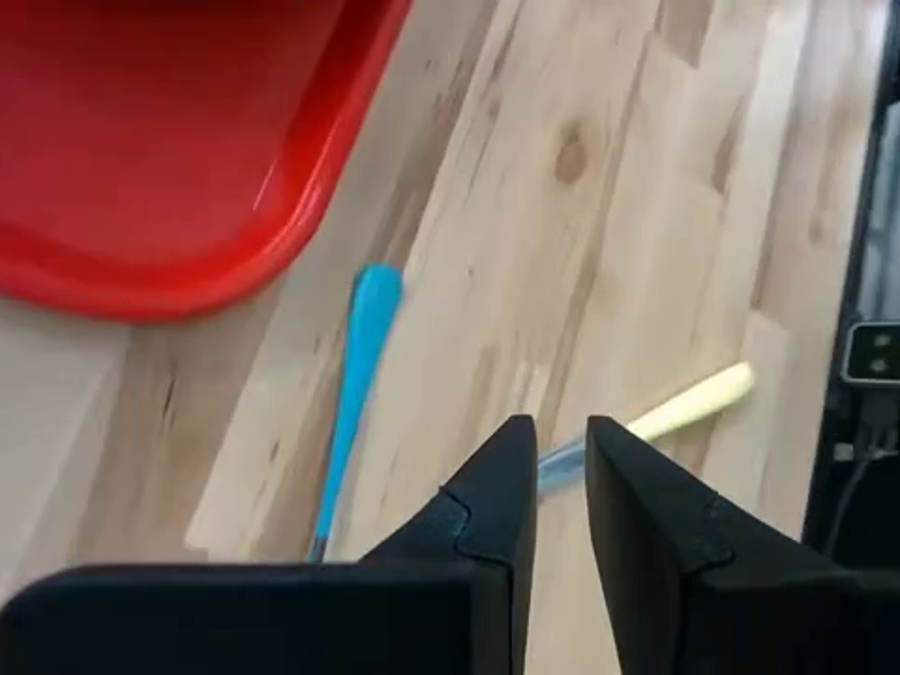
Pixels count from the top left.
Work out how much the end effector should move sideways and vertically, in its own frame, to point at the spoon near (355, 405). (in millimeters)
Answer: left 75 mm / down 54 mm
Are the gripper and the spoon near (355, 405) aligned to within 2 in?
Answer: nope
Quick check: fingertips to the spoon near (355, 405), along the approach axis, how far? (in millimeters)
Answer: roughly 129 mm
